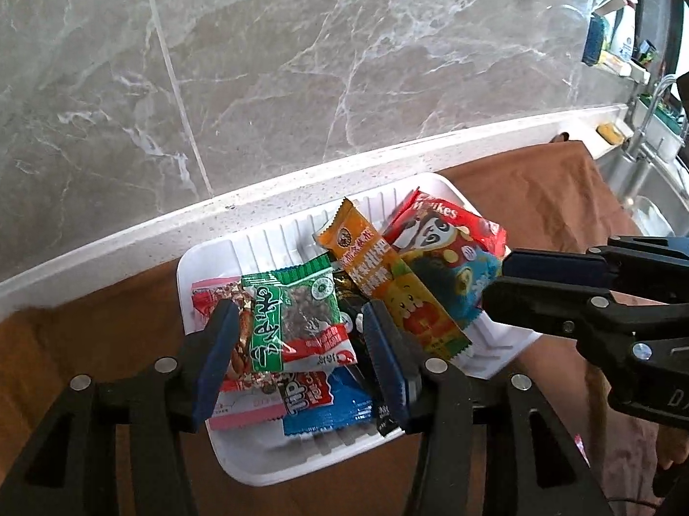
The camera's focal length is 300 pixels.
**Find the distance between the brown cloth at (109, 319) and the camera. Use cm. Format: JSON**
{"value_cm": 22.7}

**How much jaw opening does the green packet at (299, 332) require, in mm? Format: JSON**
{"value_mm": 54}

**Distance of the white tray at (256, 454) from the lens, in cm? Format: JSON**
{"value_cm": 14.8}

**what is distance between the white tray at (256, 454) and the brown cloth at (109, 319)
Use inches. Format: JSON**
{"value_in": 7.0}

